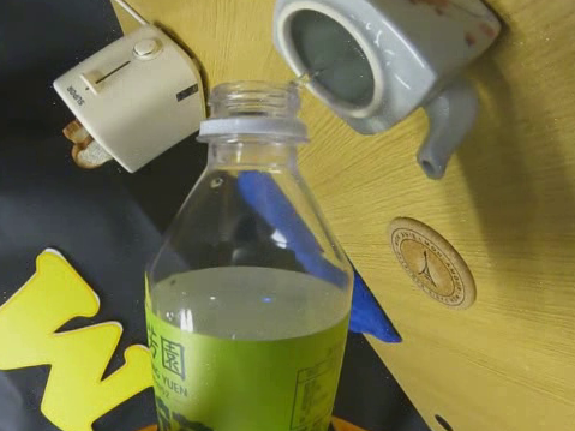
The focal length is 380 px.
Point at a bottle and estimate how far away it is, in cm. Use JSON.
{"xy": [251, 275], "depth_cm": 9.1}
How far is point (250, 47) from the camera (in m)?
0.321
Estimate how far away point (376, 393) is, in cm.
67.7
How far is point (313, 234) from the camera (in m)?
0.099
